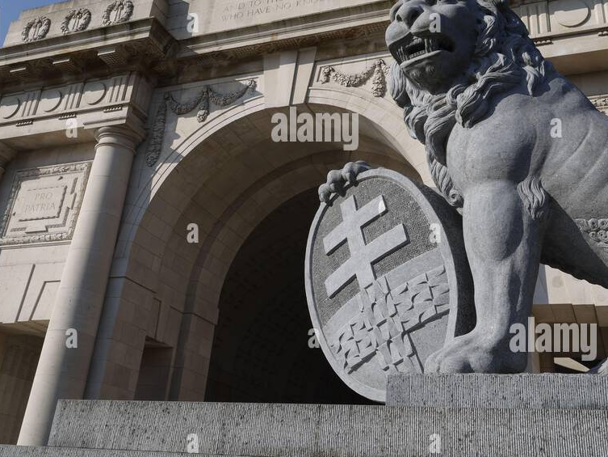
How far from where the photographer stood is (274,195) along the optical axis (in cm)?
1413

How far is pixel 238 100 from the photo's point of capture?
483 inches

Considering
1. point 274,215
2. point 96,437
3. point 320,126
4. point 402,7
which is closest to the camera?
point 96,437

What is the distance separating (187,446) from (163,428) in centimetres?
16

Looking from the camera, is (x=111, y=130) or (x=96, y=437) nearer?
(x=96, y=437)

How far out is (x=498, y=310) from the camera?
314cm

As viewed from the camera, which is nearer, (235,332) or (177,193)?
(177,193)

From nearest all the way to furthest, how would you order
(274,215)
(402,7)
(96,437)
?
1. (96,437)
2. (402,7)
3. (274,215)

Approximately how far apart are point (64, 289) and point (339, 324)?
27.7 feet

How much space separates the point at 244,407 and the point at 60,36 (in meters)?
11.9

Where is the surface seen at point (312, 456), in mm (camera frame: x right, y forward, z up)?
(33, 2691, -887)

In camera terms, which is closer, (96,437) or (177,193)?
(96,437)

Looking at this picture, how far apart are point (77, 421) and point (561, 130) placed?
2.75 metres

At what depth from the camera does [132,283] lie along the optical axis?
11770 mm

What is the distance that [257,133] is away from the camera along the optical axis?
496 inches

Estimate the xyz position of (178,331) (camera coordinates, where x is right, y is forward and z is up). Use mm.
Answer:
(-2424, 13033, -1955)

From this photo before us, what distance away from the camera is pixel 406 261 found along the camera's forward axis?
3.75 m

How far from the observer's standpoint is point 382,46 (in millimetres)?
11416

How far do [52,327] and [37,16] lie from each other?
7441mm

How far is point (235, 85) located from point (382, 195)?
9055mm

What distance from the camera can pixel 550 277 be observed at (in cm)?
881

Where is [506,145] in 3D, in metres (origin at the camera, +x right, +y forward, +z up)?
(1.02, 3.30, 0.42)

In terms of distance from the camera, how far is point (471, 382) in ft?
9.13
